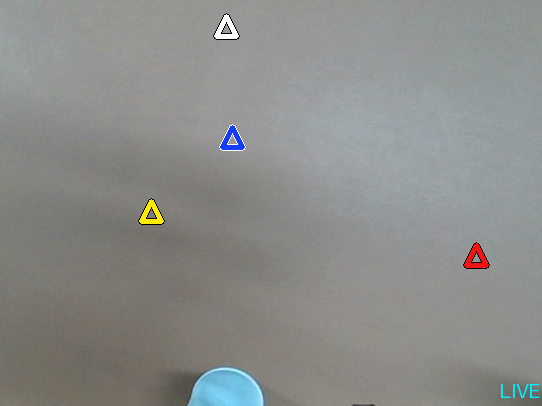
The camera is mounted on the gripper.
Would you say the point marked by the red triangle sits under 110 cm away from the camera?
Yep
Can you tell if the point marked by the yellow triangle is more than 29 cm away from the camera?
Yep
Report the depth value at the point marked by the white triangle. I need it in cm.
50.3
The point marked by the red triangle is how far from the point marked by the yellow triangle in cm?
34.1
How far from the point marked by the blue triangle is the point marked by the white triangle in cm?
11.0
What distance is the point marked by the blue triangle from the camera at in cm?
51.4
